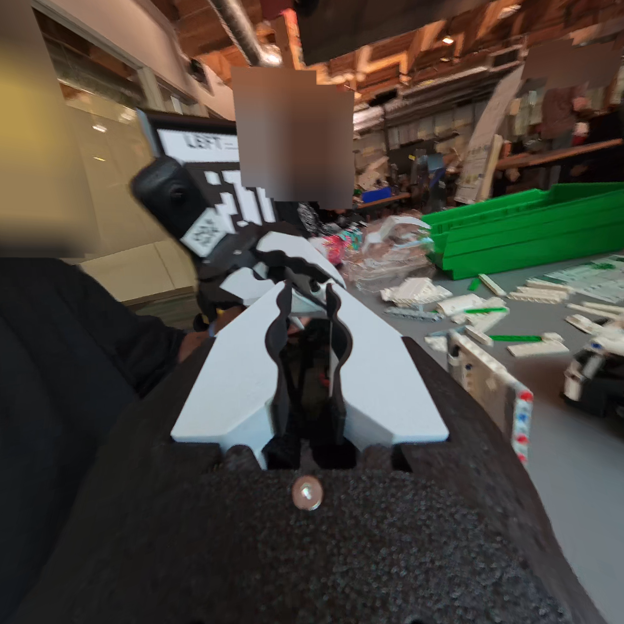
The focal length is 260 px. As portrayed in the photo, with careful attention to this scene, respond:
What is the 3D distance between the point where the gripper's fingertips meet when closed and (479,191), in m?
1.13

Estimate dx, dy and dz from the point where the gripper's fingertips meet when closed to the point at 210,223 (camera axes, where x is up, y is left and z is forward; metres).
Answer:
(0.068, 0.094, 0.092)

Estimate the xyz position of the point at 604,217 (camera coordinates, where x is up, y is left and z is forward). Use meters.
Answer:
(0.149, -0.458, 0.410)

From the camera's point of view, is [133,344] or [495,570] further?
[133,344]

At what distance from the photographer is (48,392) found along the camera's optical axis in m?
0.23

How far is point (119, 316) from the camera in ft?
1.20

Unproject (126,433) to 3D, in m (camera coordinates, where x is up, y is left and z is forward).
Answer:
(-0.029, 0.045, 0.064)

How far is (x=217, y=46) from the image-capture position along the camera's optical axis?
125.03 inches

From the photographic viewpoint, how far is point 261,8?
2941 mm

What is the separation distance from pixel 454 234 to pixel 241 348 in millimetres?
469

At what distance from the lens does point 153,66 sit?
255.5cm

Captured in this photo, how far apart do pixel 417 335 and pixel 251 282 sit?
254mm

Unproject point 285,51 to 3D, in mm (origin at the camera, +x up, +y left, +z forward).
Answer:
(3076, 313, 3095)

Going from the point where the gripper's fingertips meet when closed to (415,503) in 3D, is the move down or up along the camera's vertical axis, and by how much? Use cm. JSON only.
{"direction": "down", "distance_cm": 5.0}

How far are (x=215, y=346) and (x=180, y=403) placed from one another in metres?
0.02

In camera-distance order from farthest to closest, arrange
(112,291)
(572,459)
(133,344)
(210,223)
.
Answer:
(112,291)
(133,344)
(210,223)
(572,459)

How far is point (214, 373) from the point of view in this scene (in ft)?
0.26

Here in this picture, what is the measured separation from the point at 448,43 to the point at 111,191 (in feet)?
21.26

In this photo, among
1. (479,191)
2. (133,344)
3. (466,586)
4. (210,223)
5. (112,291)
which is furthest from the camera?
(112,291)

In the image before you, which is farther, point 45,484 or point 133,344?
point 133,344

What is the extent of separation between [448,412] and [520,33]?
8014mm

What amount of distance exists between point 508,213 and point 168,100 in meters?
3.73

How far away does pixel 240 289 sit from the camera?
0.20 m

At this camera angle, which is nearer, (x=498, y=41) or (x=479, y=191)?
(x=479, y=191)

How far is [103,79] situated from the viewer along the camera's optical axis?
2.65 meters

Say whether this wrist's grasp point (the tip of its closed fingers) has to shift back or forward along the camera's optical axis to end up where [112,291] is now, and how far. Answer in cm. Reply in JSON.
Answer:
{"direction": "forward", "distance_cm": 272.2}

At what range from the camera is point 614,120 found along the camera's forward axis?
2952 mm
